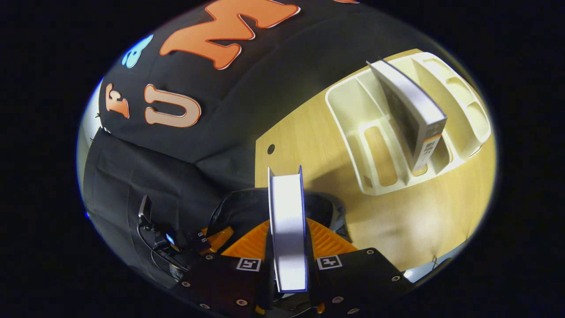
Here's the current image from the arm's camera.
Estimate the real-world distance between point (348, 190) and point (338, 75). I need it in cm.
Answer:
49.3 centimetres
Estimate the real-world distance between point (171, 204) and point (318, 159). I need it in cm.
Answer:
104.7 centimetres
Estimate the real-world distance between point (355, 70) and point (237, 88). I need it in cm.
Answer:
48.1 centimetres
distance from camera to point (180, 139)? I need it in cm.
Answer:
63.5 centimetres
